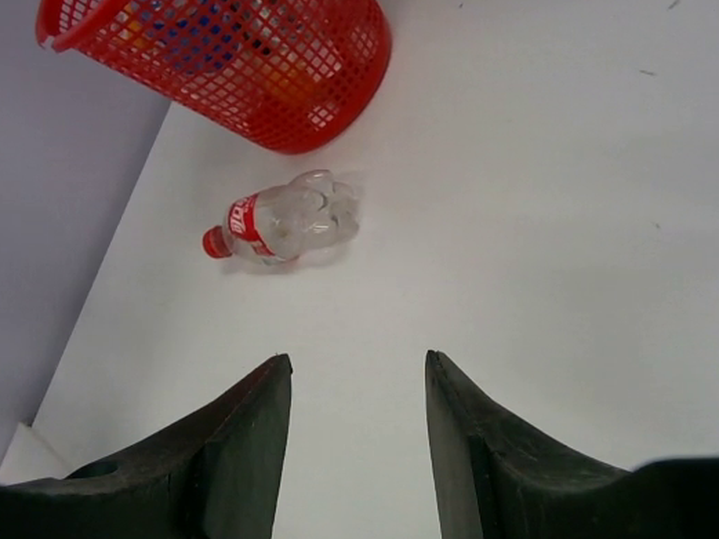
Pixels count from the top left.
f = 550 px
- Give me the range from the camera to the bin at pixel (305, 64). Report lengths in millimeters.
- 449 mm.
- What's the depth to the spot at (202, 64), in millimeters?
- 416 mm.
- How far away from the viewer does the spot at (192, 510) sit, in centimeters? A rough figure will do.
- 7 cm.
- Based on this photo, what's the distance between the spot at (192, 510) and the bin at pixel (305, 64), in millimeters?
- 431 mm.
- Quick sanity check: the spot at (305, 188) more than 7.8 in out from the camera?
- Yes.
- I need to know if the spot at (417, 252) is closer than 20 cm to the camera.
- No.
